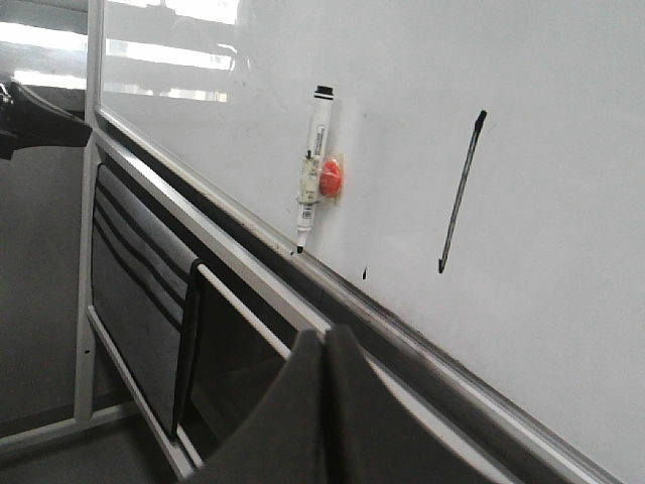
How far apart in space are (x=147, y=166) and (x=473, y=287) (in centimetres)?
55.6

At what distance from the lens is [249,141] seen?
491 mm

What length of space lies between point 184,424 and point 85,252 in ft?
1.489

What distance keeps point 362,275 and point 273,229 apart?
125 mm

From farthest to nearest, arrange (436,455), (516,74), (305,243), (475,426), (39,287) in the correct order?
(39,287) → (305,243) → (475,426) → (516,74) → (436,455)

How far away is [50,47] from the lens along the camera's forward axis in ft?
2.719

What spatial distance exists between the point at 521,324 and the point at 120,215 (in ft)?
2.221

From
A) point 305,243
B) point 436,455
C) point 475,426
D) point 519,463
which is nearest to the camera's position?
point 436,455

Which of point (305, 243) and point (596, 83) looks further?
point (305, 243)

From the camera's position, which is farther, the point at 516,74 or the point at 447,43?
the point at 447,43

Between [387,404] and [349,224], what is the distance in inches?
12.26

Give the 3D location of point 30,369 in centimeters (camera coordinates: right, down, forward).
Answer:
(-61.3, 28.6, 103.2)

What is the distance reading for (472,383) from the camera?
312mm

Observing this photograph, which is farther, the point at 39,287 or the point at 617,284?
the point at 39,287

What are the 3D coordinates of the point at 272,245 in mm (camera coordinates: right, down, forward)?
(-51, 13, 469)

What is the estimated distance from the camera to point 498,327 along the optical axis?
295 mm

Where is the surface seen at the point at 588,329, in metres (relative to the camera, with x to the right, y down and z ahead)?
(0.134, 0.050, 0.256)

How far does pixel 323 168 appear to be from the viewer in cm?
39.0

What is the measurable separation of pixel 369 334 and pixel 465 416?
9.2 centimetres

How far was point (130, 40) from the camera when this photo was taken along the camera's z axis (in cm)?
70.8

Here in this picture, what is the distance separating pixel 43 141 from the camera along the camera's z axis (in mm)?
425

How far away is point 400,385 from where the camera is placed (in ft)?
1.193

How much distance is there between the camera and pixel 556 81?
0.844 ft
